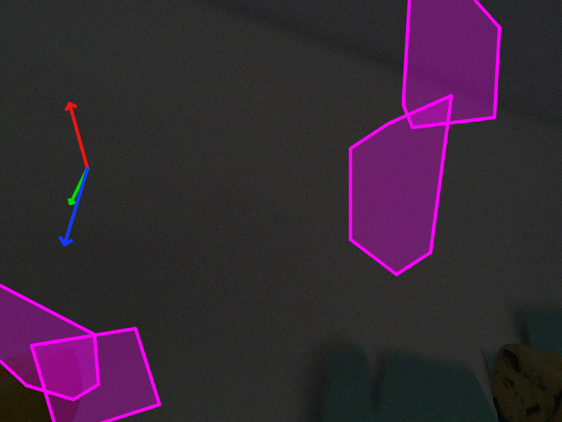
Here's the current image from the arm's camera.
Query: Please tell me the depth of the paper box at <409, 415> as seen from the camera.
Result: 25.7 cm
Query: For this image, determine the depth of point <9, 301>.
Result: 21.3 cm
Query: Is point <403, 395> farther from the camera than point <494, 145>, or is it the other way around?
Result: point <494, 145>
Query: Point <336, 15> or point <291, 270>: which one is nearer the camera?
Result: point <291, 270>
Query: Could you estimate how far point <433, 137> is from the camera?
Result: 44.1 cm
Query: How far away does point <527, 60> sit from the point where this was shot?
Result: 47.4 cm
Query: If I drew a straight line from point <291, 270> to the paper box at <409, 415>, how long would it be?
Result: 11.8 cm
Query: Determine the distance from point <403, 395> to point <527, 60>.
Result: 41.7 cm
